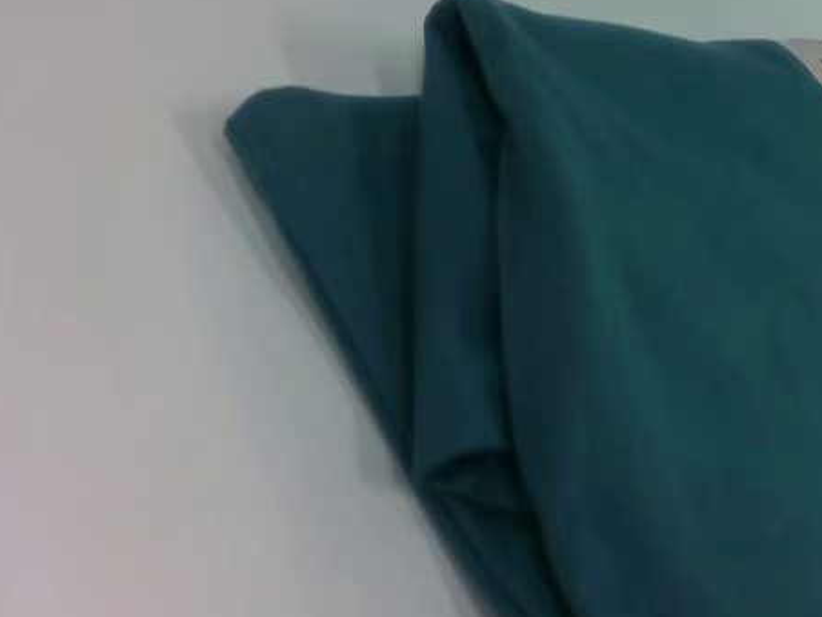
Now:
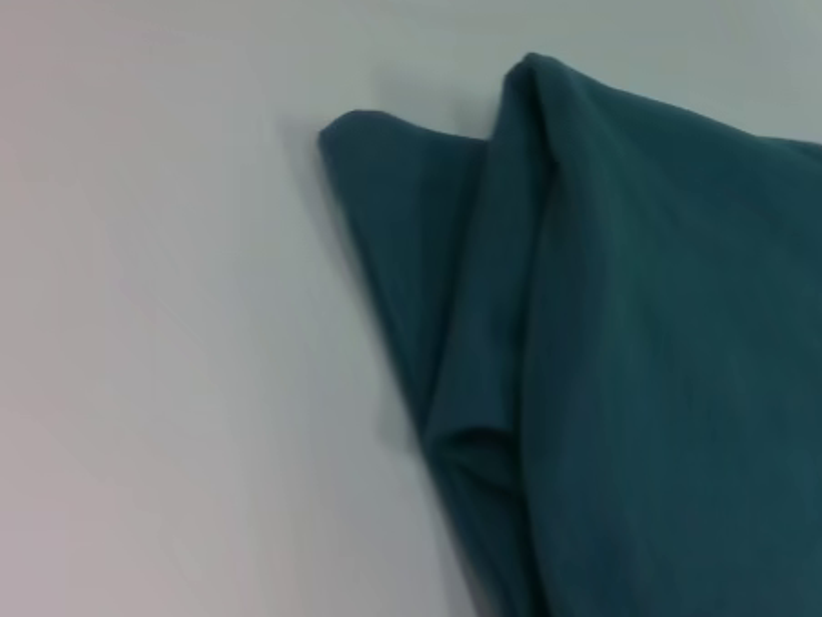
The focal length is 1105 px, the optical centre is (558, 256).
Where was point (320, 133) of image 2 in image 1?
[228, 123]
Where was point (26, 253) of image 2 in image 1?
out of view
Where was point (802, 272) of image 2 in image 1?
[768, 180]
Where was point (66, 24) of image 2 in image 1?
out of view
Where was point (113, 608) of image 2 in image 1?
out of view
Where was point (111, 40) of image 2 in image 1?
out of view
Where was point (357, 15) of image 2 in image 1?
out of view
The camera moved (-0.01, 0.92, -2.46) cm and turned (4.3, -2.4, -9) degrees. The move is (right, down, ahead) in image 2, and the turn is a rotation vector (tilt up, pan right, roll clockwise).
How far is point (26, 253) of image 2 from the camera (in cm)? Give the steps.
Same point in image 1: out of view, so can't triangulate
Depth: about 25.4 cm
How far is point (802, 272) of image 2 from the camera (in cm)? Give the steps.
Same point in image 1: (768, 180)
Lens distortion: small
Without the rotation = (768, 180) rotated by (-4.3, 2.4, 9) degrees = (819, 300)
Parallax in y = 300 - 272 = 28 px
Pixels from centre = 300 - 256 = 44 px
Depth = (focal length * move down - pixels from centre * move ahead) / parallax = (1105 * 0.92 - 44 * (-2.46)) / 28 = (1016.6 - (-108.24)) / 28 = 1124.84 / 28 = 40.2 cm
